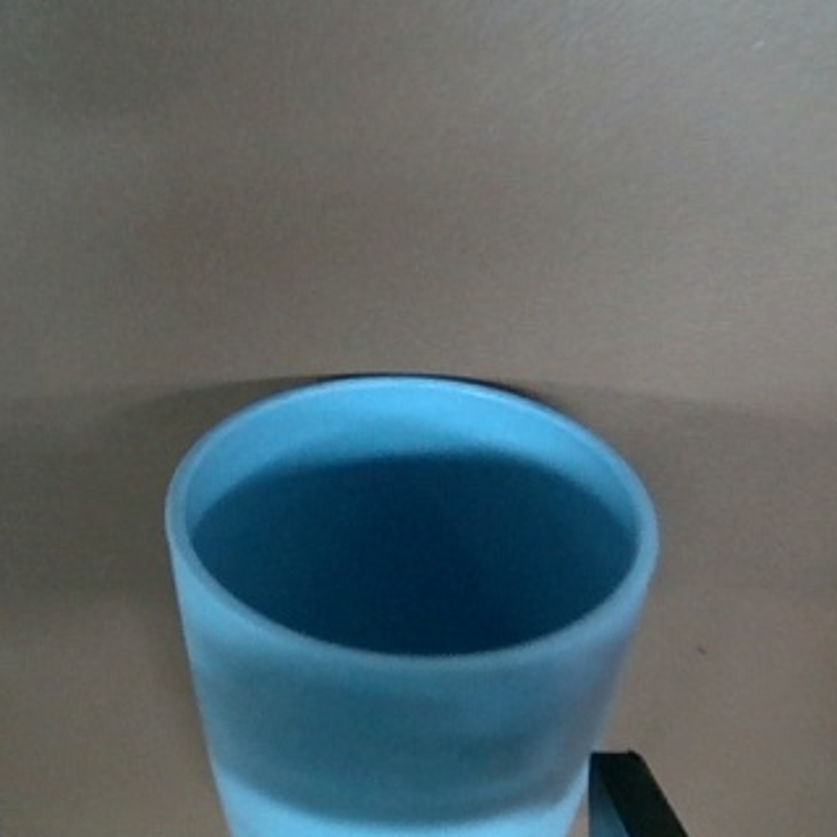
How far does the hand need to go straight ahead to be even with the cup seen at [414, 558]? 3.7 centimeters.
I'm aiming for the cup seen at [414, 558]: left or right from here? Right.
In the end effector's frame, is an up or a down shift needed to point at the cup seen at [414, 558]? Up.
